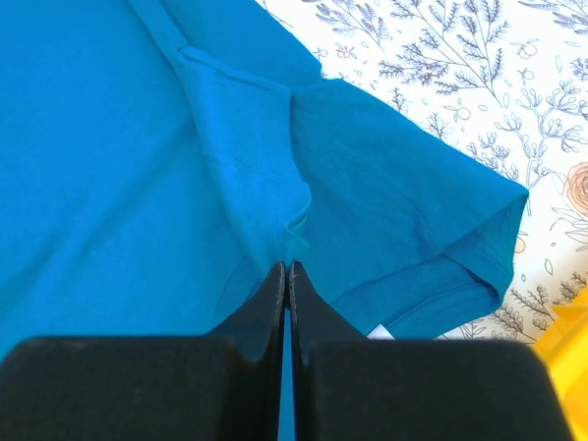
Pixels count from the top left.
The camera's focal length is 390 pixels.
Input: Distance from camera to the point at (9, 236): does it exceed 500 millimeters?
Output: No.
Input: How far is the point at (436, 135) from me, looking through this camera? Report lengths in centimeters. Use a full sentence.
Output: The point at (436, 135) is at a depth of 26.3 centimeters.
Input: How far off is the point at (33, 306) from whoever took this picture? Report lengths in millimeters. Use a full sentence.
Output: Measured from the camera, the point at (33, 306) is 252 millimeters away.
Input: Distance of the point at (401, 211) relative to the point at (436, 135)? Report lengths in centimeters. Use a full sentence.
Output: The real-world distance between the point at (436, 135) and the point at (401, 211) is approximately 6.3 centimeters.
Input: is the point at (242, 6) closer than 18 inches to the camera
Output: Yes.
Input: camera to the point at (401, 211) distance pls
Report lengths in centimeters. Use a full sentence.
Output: The point at (401, 211) is at a depth of 24.3 centimeters.
